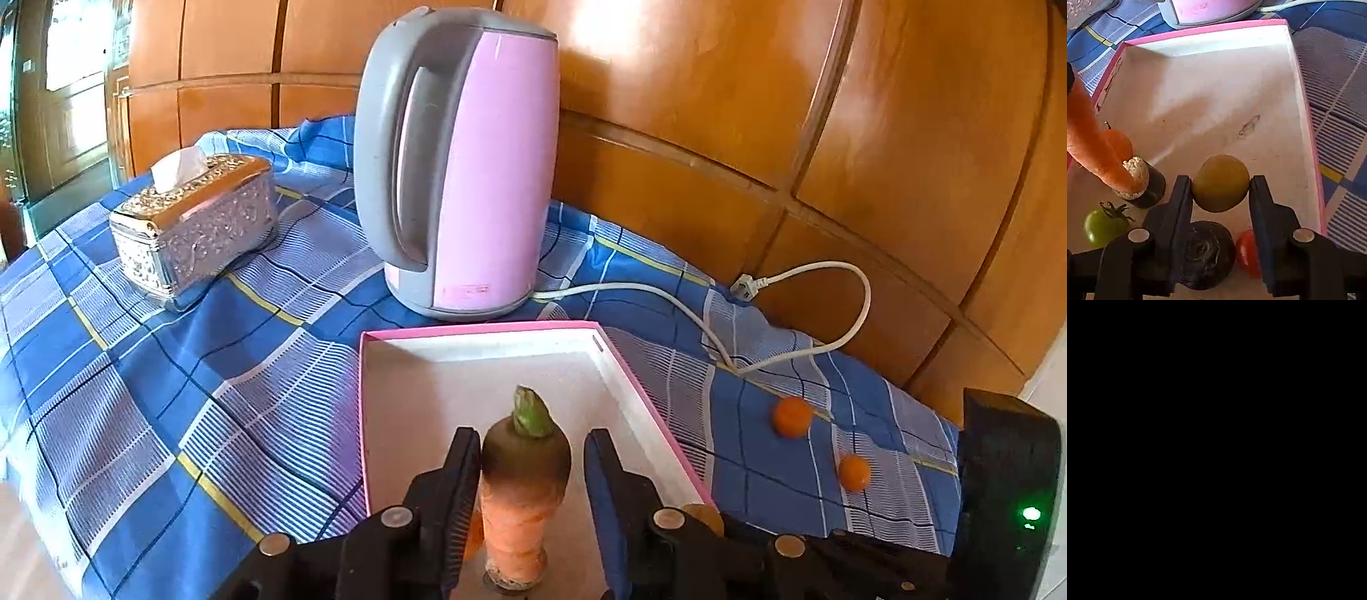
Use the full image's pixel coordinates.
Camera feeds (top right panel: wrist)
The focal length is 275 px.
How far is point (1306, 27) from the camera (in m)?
0.293
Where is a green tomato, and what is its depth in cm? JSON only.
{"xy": [1103, 226], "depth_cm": 15.1}
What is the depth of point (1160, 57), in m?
0.300
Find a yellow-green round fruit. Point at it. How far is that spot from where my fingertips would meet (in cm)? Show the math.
Where the fingertips would meet: at (1222, 185), depth ~ 12.9 cm
Yellow-green round fruit: at (1221, 183), depth ~ 11.0 cm
Ahead = object depth - fingertip depth = 11.0 - 12.9 = -1.9 cm
Right of the fingertips ~ -0.1 cm
Down from the fingertips ~ -0.6 cm
Straight-line distance = sqrt(ahead**2 + right**2 + down**2) = sqrt((-1.9)**2 + (-0.1)**2 + (-0.6)**2) = 2.0 cm
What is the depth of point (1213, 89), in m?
0.252
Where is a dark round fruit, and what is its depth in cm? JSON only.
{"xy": [1206, 254], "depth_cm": 13.7}
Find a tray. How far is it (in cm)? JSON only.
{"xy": [1284, 75], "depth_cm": 24.4}
